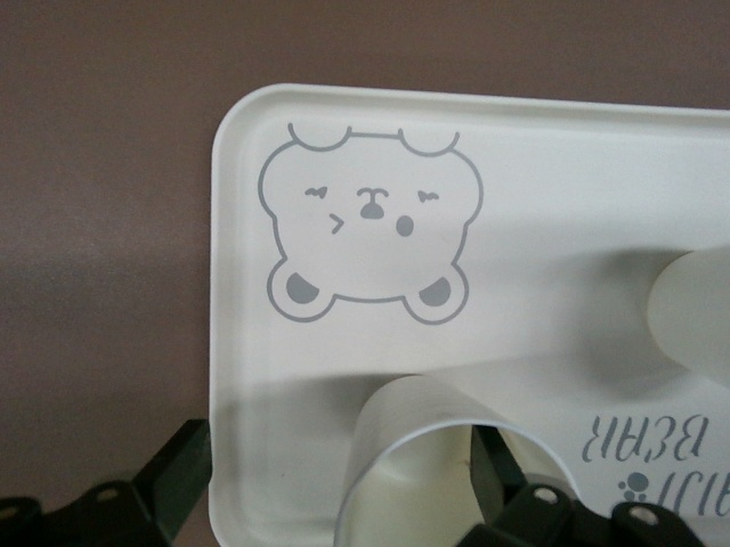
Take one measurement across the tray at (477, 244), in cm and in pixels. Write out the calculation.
Physical size ~ 20.8 cm
Edge pixels: (211, 315), (643, 315)
Apparent size = 643 - 211 = 432 px
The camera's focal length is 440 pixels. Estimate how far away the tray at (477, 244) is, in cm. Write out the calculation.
Depth = focal length * physical size / apparent size = 440 * 20.8 / 432 = 21.2 cm
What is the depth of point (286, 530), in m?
0.210
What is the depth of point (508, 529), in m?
0.094
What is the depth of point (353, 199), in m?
0.204
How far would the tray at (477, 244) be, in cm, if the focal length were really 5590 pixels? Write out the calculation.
Depth = focal length * physical size / apparent size = 5590 * 20.8 / 432 = 269.1 cm
